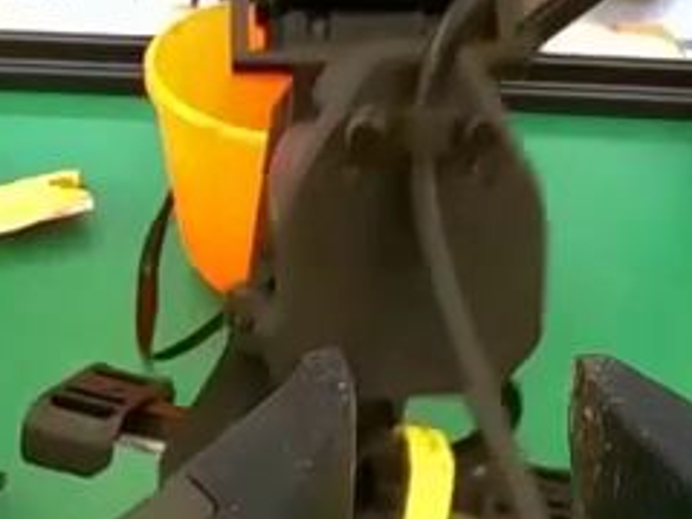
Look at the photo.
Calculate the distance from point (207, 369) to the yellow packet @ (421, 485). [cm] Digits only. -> 26.7
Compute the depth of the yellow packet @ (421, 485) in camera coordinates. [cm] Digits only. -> 25.1
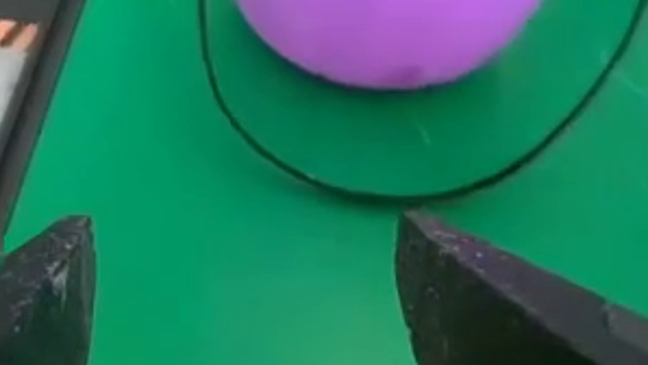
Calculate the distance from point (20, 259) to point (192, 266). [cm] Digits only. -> 21.5
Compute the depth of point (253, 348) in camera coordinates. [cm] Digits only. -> 28.3
